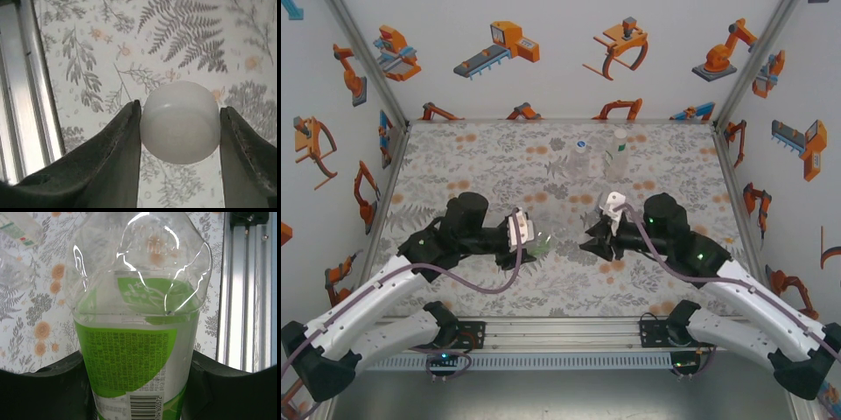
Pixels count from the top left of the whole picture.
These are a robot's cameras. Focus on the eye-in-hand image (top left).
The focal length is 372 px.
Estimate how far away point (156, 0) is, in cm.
44.4
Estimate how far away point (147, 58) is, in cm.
41.7
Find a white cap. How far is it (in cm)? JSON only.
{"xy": [180, 120], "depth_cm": 13.4}
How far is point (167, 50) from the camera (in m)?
0.420
